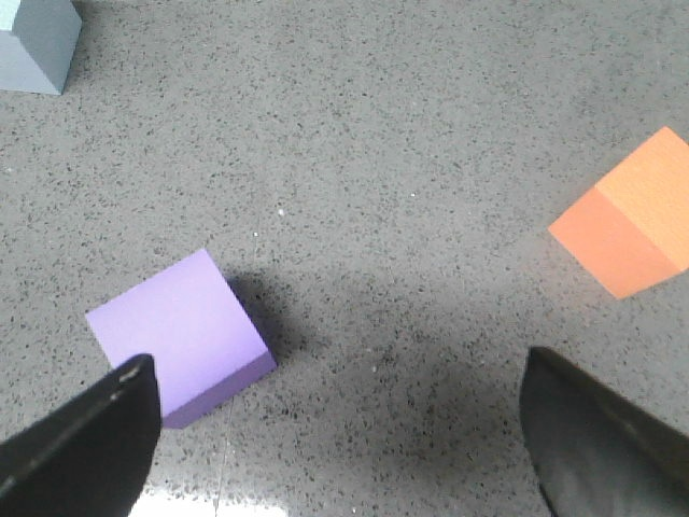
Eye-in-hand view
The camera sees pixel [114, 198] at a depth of 0.32 meters.
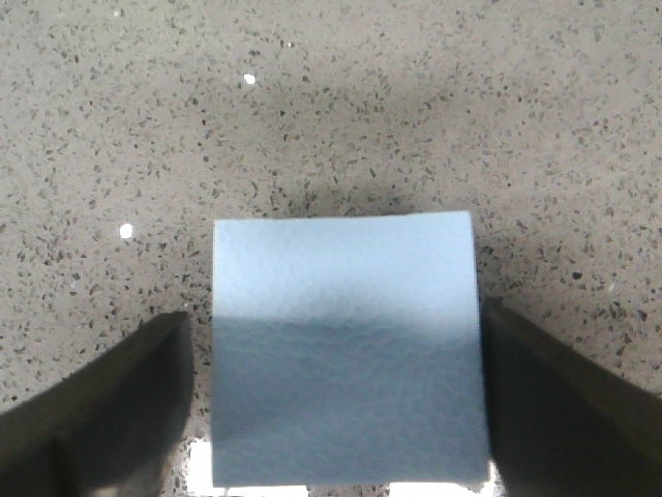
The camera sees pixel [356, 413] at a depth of 0.11 meters.
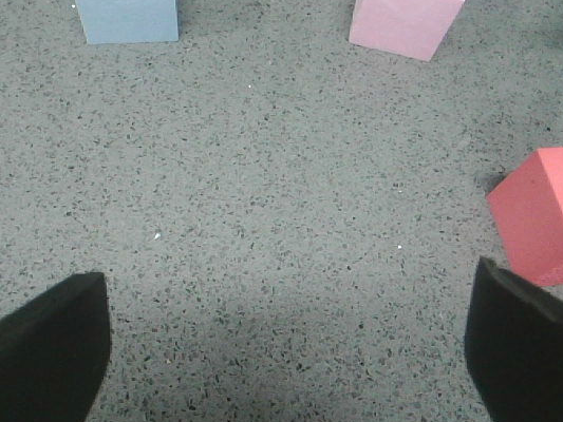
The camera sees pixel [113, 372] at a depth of 0.26 meters.
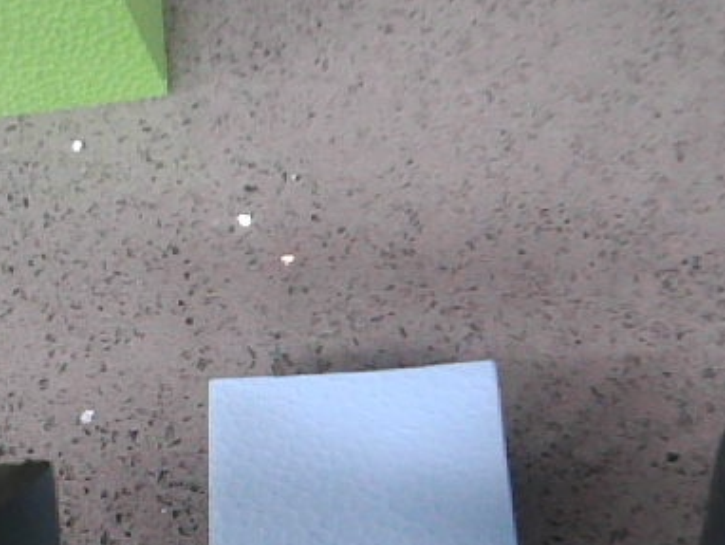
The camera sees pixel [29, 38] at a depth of 0.25 meters.
